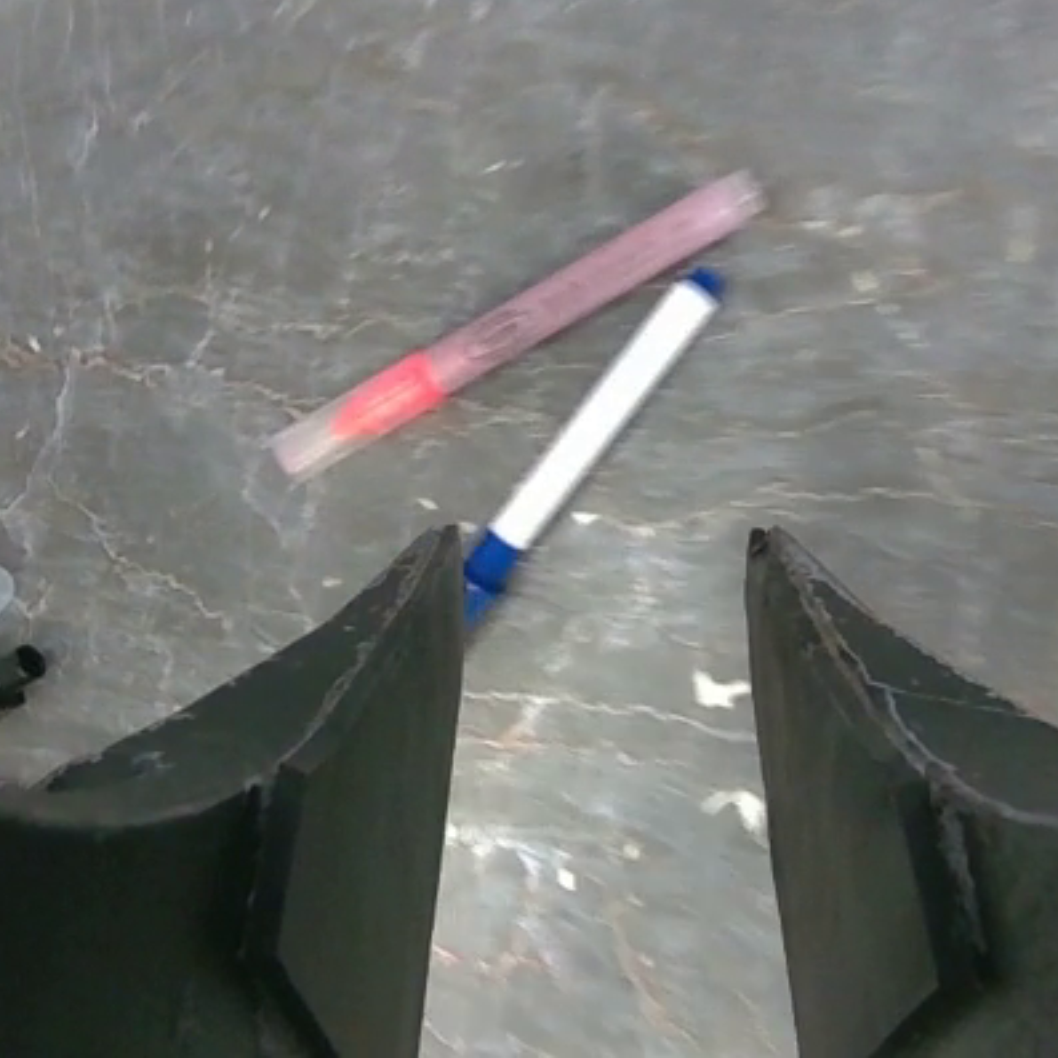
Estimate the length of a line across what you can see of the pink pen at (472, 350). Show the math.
Real size ≈ 12.0 cm
Opposite edges: (278, 462), (757, 188)
Size in the image = √((757 − 278)² + (462 − 188)²) = 552 px
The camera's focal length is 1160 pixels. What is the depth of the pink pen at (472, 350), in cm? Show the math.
Depth = focal length × real size / size in the image = 1160 × 12.0 / 552 = 25.2 cm
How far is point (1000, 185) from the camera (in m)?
0.242
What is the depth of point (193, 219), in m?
0.275
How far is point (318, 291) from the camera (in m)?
0.268
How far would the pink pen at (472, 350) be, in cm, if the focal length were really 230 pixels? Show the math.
Depth = focal length × real size / size in the image = 230 × 12.0 / 552 = 5.0 cm
